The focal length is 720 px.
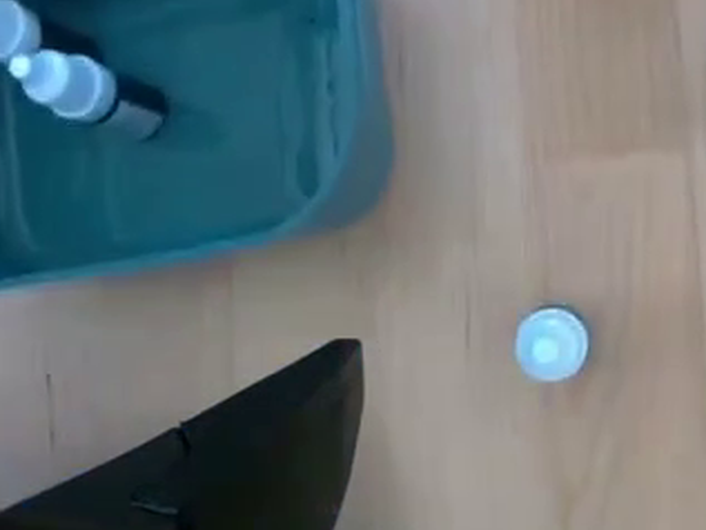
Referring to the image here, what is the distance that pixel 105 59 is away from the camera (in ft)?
0.828

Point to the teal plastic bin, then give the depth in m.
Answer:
[230, 130], 0.237 m

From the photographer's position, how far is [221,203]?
236 millimetres

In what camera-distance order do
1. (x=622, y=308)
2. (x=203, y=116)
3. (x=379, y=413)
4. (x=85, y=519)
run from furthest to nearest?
(x=203, y=116)
(x=379, y=413)
(x=622, y=308)
(x=85, y=519)

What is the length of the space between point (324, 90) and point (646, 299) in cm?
11.6

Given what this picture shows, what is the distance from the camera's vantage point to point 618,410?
19.4 centimetres

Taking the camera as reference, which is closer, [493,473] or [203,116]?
[493,473]

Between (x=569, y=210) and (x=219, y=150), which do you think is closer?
(x=569, y=210)

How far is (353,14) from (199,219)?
9.6 cm

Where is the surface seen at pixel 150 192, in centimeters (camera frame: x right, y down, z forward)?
(-6.3, -2.3, 24.5)

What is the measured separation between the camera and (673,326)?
0.620 ft

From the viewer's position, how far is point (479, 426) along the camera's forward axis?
0.208m

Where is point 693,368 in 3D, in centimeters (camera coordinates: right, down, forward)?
(9.4, 2.9, 18.7)

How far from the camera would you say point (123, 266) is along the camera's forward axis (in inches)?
6.95

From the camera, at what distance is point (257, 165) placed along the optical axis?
233 millimetres

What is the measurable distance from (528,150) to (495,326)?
52 mm

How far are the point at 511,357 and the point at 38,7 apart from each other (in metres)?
0.185

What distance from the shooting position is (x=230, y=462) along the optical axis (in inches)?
2.80
